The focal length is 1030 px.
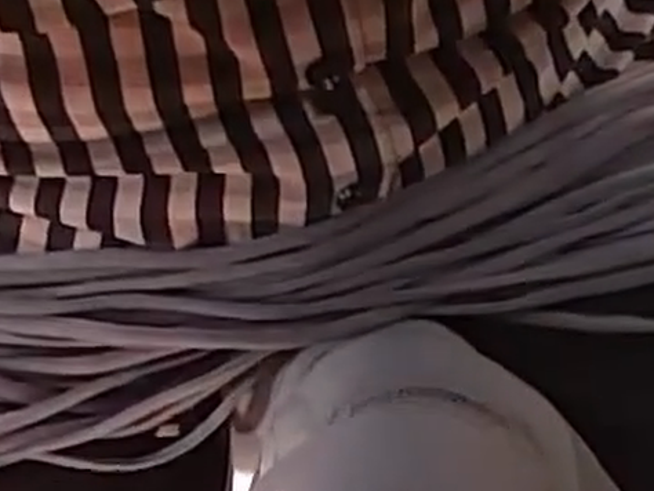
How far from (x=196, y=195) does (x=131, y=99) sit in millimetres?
40

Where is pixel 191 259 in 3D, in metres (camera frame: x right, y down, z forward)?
(-0.045, 0.005, 0.339)

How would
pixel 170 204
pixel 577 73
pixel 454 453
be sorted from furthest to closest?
1. pixel 577 73
2. pixel 170 204
3. pixel 454 453

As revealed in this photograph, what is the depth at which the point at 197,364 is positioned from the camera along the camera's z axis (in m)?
0.35

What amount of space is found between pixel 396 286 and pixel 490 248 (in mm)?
35

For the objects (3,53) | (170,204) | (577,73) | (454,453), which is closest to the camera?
(454,453)

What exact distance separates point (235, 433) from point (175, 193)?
103 mm

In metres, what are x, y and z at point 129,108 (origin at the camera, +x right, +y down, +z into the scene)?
(-0.058, -0.040, 0.302)

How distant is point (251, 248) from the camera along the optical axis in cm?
34.1

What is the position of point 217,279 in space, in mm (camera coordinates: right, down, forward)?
(-36, 11, 340)

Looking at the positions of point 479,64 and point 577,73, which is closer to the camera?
point 479,64

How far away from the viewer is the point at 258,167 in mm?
319

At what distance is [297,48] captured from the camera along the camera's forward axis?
0.957 ft

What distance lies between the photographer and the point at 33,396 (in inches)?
13.65

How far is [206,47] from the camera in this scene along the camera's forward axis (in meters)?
0.30

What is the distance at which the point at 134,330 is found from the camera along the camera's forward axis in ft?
1.11

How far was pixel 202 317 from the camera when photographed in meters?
0.34

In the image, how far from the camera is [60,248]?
1.111 feet

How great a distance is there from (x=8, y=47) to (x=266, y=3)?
0.07 metres

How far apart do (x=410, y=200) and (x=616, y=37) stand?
0.343ft

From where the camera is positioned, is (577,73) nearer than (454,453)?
No

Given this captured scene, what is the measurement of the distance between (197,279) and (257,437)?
0.07m
